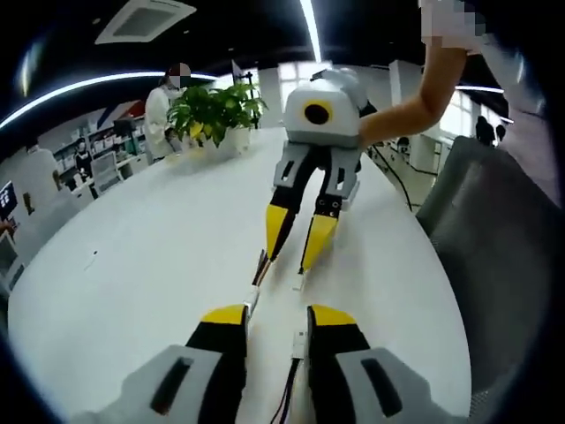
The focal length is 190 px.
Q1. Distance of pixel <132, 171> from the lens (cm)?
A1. 213.4 cm

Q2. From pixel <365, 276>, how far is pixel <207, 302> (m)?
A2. 0.172 m

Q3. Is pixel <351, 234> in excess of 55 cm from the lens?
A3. No

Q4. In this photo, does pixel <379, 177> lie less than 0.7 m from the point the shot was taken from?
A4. Yes

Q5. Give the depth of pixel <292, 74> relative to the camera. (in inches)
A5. 156.1 in

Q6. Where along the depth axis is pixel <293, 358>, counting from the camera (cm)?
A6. 11.8 cm

